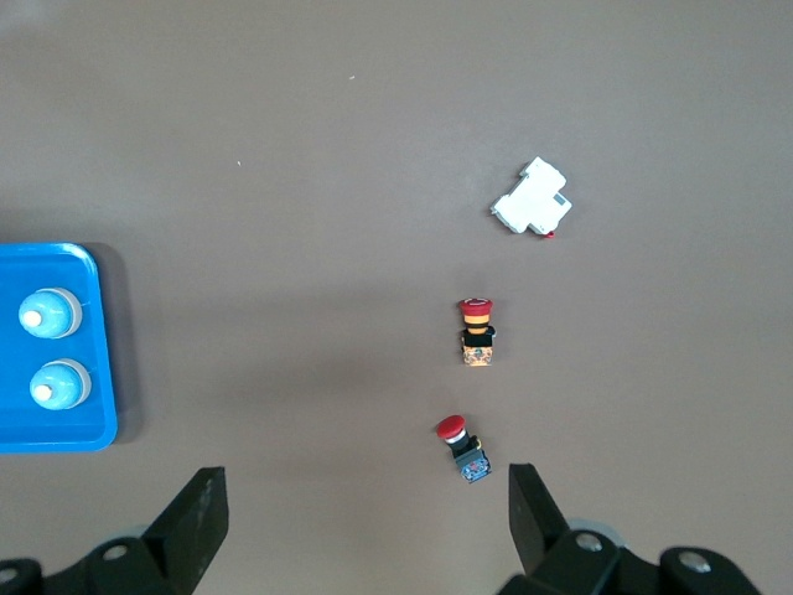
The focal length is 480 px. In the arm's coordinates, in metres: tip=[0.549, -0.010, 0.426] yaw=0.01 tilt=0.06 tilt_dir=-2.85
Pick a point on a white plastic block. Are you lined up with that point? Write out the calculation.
White plastic block: at (535, 207)
Spot straight below the gripper: (408, 301)
Offset right in the picture ≈ 0.144 m
Offset up in the picture ≈ 0.110 m
Picture right, in the arm's axes = (cos(yaw), sin(yaw)) = (cos(0.01), sin(0.01)) = (1.000, 0.010)
Picture up, in the arm's axes = (-sin(yaw), cos(yaw)) = (-0.010, 1.000)
Move = offset right * picture right + offset up * picture up = 0.144 * (1.000, 0.010) + 0.110 * (-0.010, 1.000) = (0.143, 0.111) m
Goal = tip + move = (0.549, -0.010) + (0.143, 0.111) = (0.692, 0.101) m
Length of the move = sqrt(0.143^2 + 0.111^2) = 0.181 m
Lined up (within 0.02 m)? 0.181 >= 0.02, so no
